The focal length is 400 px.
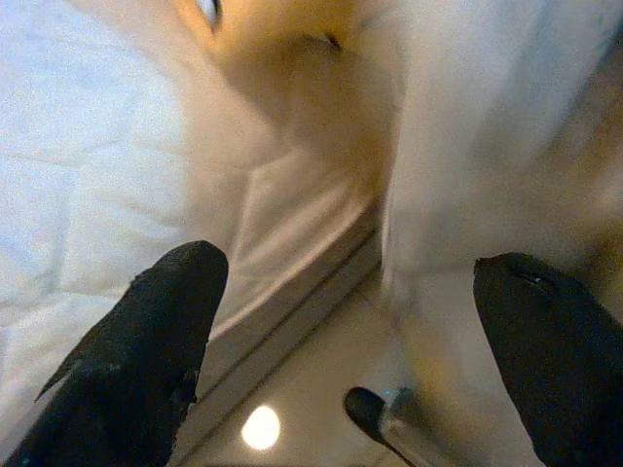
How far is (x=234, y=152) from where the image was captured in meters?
0.287

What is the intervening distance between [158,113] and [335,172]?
0.464 ft

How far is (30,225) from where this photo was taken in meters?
0.260

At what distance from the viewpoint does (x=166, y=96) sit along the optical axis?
28.7 cm

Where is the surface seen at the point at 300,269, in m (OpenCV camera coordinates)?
(-0.012, 0.031, 0.355)

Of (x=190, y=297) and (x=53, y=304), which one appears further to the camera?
(x=53, y=304)

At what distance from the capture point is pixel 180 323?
7.4 cm

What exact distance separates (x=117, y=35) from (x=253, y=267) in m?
0.205

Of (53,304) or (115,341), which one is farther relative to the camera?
(53,304)

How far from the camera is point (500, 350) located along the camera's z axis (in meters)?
0.085

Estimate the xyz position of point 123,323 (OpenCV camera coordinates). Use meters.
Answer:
(-0.031, 0.015, 0.065)

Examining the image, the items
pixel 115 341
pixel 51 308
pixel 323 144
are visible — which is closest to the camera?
pixel 115 341

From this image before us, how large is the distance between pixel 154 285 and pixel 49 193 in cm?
24.2

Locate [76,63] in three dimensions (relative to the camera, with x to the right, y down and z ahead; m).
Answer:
(-0.175, -0.126, 0.291)

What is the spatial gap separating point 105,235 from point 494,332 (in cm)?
25.8

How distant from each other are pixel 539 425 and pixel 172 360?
67 millimetres

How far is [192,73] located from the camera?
0.292m

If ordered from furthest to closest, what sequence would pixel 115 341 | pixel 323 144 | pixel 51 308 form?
pixel 323 144 > pixel 51 308 > pixel 115 341

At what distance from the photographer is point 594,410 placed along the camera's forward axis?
0.204 feet

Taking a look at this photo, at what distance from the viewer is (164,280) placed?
0.254 feet

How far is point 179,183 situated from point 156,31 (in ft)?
0.401

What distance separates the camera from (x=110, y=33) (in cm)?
30.0
